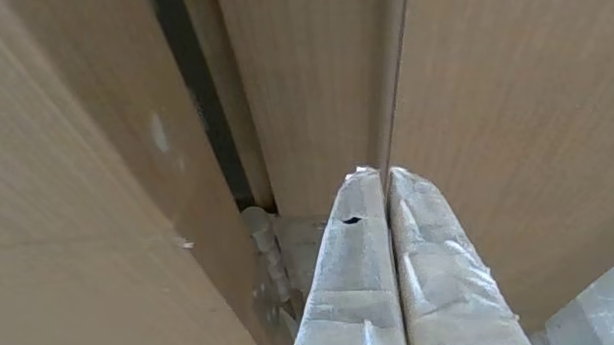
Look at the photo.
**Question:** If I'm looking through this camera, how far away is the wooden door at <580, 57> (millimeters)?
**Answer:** 222 mm.

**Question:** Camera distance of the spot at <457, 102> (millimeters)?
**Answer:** 247 mm.

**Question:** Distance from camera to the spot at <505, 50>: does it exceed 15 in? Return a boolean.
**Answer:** False

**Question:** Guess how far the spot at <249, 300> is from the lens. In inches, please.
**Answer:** 14.1 in.

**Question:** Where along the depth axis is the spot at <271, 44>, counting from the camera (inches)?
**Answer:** 9.3 in.

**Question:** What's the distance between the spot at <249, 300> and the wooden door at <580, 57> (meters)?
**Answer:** 0.219 m.

